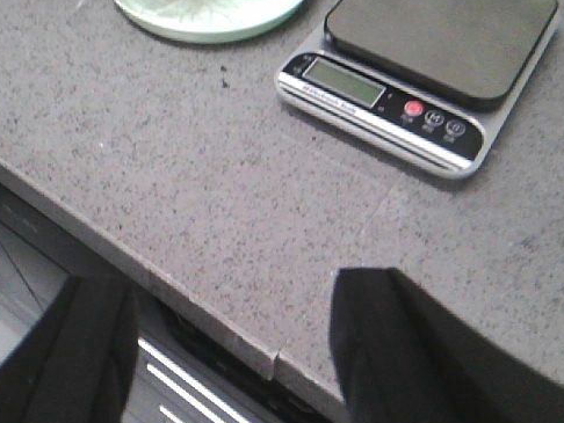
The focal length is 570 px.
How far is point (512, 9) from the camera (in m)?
0.423
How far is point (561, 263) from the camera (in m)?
0.338
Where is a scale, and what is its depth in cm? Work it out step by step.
Location: (421, 60)
Endpoints: (336, 5), (517, 96)
Apparent size = sqrt((517 - 336)^2 + (96 - 5)^2) = 203 px
Actual size ≈ 14.1 cm
Depth = focal length * actual size / apparent size = 570 * 14.1 / 203 = 39.6 cm
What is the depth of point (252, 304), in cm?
32.4
